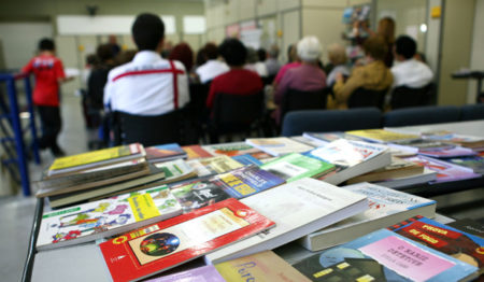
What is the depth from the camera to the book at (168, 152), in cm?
128.6
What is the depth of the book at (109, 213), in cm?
81.6
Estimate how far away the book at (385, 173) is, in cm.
102.4
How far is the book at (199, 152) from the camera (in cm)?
139.8
